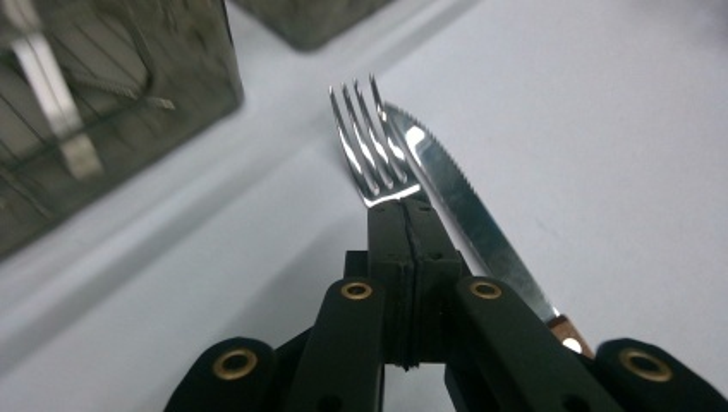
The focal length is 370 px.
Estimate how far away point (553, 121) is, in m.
0.175
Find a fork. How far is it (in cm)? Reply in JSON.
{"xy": [385, 177], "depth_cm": 15.0}
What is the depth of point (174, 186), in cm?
14.0
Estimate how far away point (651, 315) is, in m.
0.135
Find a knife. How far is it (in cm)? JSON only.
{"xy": [435, 167], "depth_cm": 15.1}
